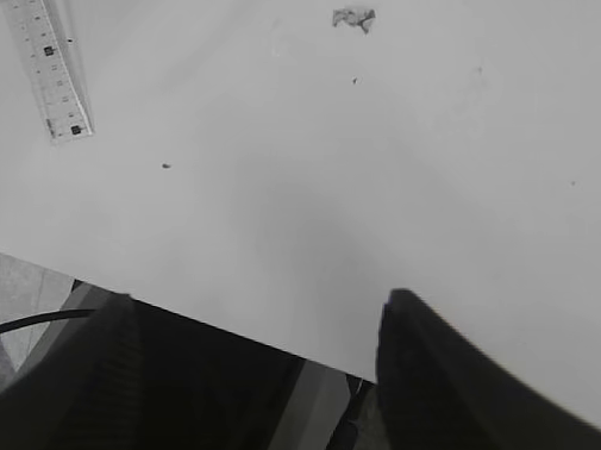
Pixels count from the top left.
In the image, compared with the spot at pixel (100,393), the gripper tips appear higher.
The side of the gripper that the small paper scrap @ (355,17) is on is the right.
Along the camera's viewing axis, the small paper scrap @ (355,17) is 0.332 meters out.
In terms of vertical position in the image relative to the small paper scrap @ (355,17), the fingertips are further down.
